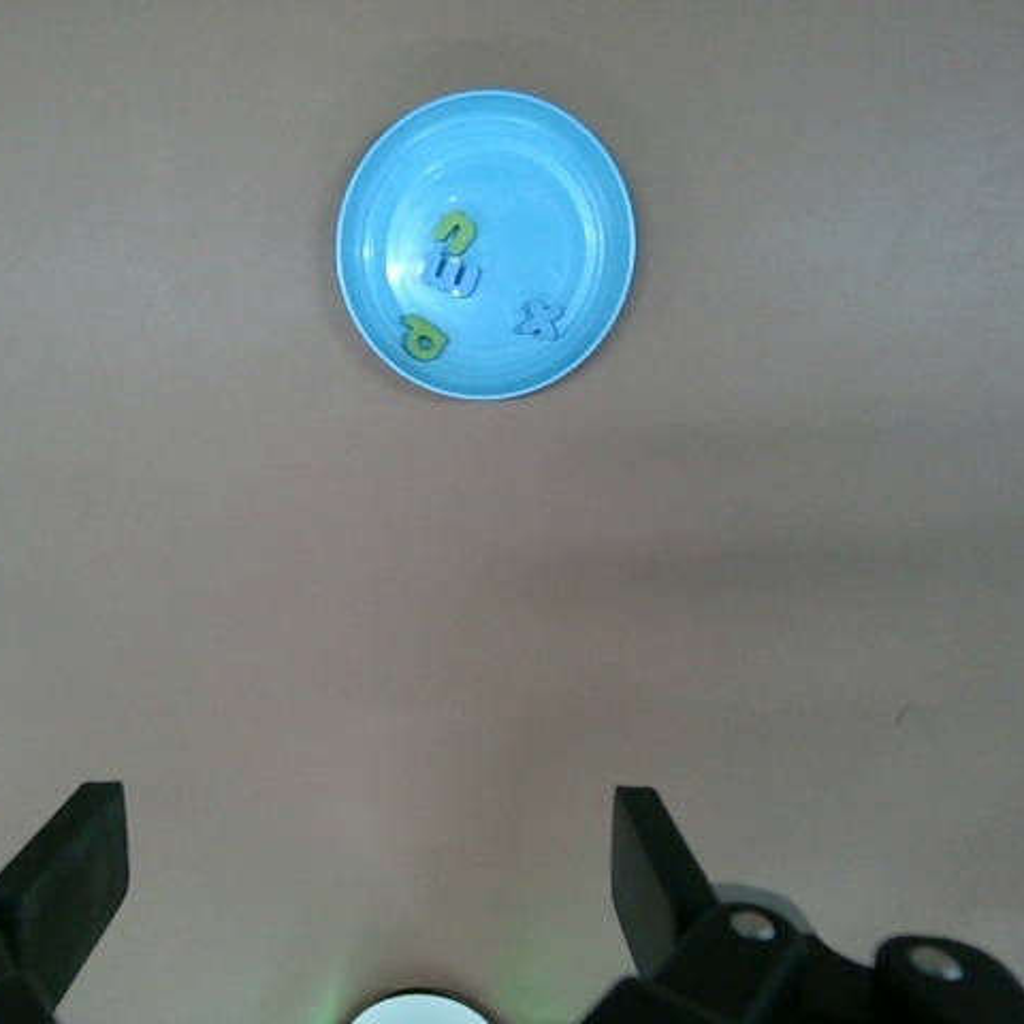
[INFO] object width the blue plate: 8 inches.
